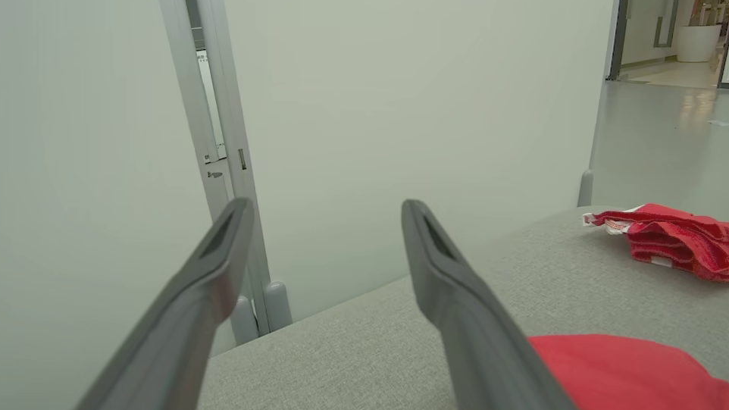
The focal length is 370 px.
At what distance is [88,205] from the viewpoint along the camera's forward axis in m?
0.470

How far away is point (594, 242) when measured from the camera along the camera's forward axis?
52.7cm

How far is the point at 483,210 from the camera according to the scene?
94.1cm

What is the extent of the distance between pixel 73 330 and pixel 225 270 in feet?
2.040

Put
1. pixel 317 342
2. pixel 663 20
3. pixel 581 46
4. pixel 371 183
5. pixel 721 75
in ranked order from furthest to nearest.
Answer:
pixel 663 20, pixel 721 75, pixel 581 46, pixel 371 183, pixel 317 342

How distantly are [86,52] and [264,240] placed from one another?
15.15 inches

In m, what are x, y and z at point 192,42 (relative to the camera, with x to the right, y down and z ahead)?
(-0.241, -0.228, 0.482)

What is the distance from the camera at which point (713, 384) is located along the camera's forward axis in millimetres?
228

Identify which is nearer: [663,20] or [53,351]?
[53,351]

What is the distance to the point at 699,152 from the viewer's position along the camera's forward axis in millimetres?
1994

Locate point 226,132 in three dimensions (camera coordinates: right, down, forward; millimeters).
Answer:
(-213, -113, 548)

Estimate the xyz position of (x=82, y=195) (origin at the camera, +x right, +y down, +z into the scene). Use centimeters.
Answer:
(-39.0, -1.2, 46.3)

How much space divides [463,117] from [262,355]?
0.635 metres

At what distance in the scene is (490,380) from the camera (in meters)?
0.067

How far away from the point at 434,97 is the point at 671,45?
436.5 cm

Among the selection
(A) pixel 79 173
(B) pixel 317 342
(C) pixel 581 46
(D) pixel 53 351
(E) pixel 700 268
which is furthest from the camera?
(C) pixel 581 46

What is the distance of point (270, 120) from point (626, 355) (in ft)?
1.675

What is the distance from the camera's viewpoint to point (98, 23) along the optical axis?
413mm

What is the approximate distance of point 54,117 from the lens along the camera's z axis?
418 millimetres

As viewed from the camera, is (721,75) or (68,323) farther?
(721,75)

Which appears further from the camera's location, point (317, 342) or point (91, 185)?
point (91, 185)

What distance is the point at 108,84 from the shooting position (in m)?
0.440

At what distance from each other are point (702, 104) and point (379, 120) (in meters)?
3.155
